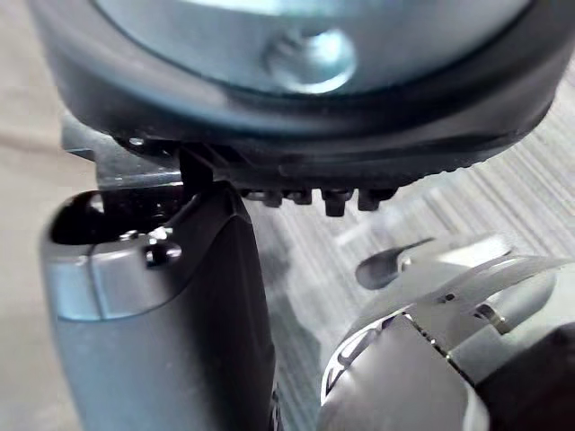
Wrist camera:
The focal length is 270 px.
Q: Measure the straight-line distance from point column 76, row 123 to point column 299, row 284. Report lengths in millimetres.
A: roughly 574 mm
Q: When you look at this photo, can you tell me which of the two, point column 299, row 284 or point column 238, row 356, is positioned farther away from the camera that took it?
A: point column 299, row 284
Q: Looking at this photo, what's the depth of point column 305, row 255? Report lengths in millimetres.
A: roughly 613 mm
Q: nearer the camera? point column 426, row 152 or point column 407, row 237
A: point column 426, row 152
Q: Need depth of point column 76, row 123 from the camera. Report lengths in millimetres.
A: roughly 59 mm
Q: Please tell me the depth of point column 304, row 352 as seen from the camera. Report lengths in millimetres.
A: roughly 567 mm
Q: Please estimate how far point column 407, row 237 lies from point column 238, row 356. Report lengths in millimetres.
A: roughly 562 mm
